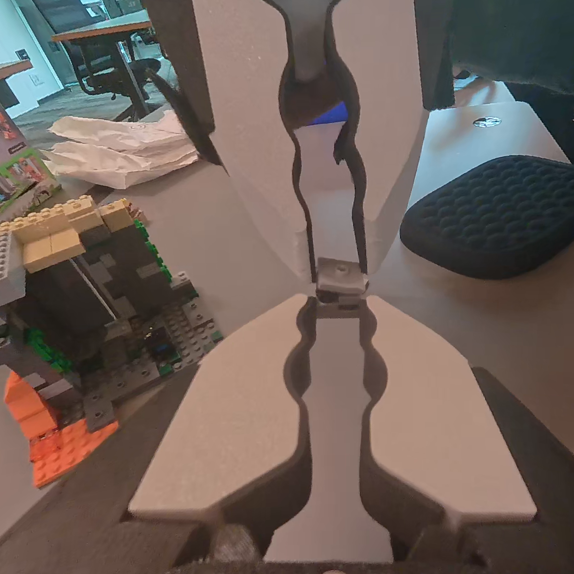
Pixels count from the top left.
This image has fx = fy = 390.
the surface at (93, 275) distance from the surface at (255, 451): 27 centimetres
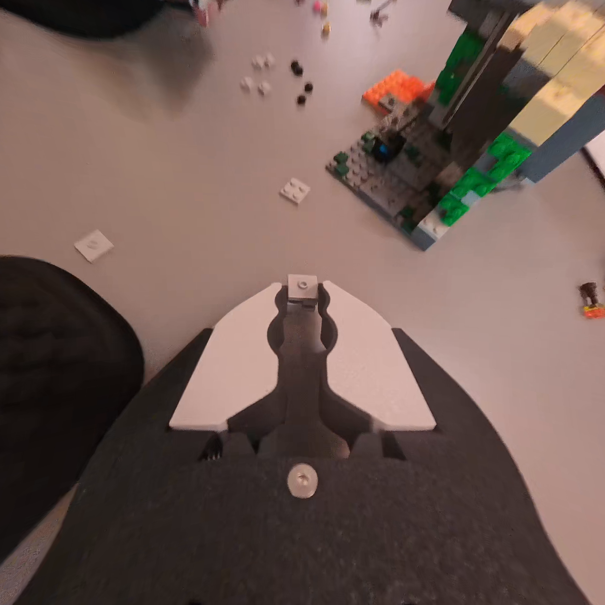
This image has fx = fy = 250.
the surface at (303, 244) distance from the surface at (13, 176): 20 centimetres
